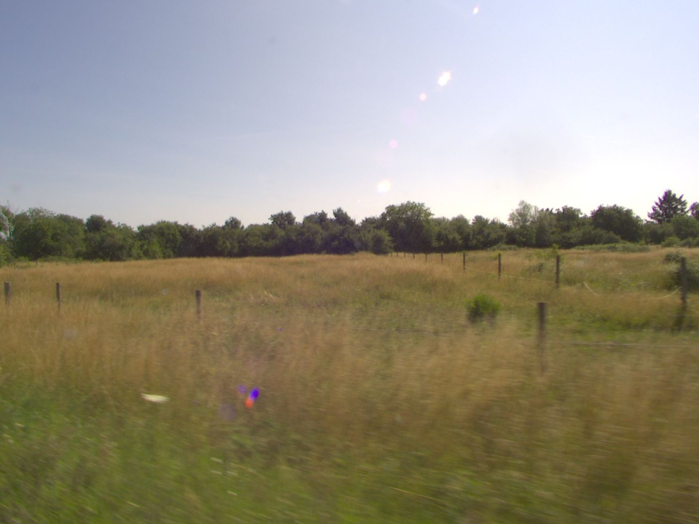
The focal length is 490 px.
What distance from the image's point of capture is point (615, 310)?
14.5 metres

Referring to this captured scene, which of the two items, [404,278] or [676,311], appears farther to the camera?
[404,278]

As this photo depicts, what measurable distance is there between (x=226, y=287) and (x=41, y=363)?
19729mm

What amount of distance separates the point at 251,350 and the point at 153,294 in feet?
58.1

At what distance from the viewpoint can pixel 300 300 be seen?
20.5 meters

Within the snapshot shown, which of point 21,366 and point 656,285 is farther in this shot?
point 656,285

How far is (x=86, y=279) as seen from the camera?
30422 mm

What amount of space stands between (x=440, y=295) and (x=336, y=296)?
220 inches

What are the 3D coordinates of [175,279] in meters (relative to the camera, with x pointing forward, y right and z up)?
(26.99, -9.89, -0.94)

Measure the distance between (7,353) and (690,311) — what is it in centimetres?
1514

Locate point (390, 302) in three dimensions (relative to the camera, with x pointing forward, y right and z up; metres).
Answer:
(21.71, 1.77, -1.72)

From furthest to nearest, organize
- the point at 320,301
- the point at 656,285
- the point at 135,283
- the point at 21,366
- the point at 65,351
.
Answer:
the point at 135,283, the point at 656,285, the point at 320,301, the point at 21,366, the point at 65,351

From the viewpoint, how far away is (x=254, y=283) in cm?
2927

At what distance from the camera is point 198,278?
3143 centimetres

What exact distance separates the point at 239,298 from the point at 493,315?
13011mm

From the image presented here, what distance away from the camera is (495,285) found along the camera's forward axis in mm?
24836

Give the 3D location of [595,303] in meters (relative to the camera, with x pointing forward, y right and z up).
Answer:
(15.80, 7.65, -1.23)

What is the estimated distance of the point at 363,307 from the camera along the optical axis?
19.1 meters

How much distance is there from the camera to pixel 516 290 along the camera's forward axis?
2279cm

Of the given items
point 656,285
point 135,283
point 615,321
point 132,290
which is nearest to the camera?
point 615,321

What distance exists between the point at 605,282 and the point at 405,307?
11788 mm

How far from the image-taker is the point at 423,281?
2678cm

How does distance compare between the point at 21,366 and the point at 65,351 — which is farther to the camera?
the point at 21,366
